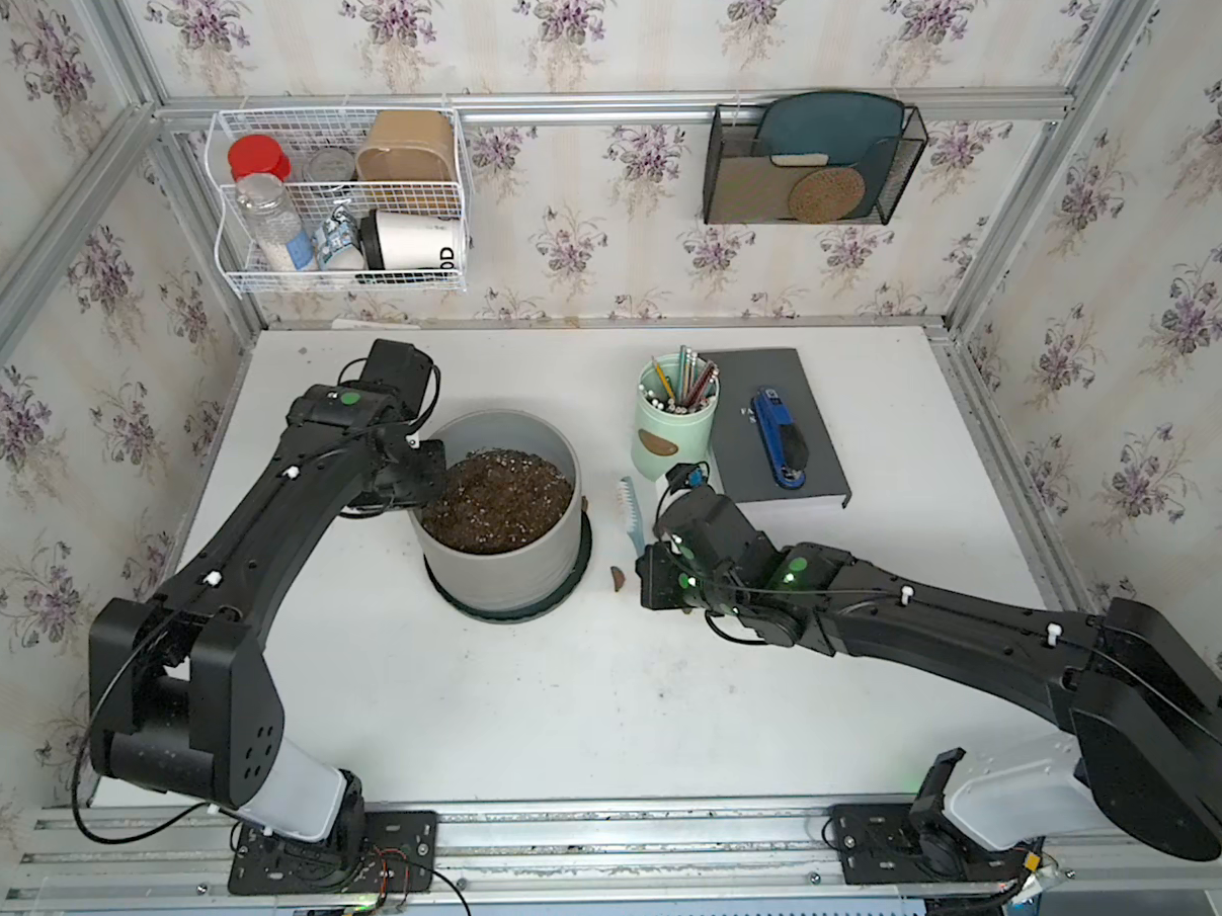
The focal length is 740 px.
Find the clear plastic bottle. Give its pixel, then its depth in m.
(269, 216), 0.872 m
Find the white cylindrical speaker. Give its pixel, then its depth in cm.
(387, 241), 93.2 cm
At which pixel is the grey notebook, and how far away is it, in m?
(772, 443), 1.010 m
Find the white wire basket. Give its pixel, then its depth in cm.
(306, 206), 95.8 cm
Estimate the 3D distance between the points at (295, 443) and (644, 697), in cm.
51.8
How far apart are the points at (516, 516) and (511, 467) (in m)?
0.073
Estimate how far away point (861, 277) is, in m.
1.224
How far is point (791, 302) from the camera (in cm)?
125.4
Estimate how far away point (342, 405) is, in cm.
59.9
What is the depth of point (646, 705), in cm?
84.4
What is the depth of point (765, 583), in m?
0.623
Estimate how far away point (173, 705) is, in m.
0.454
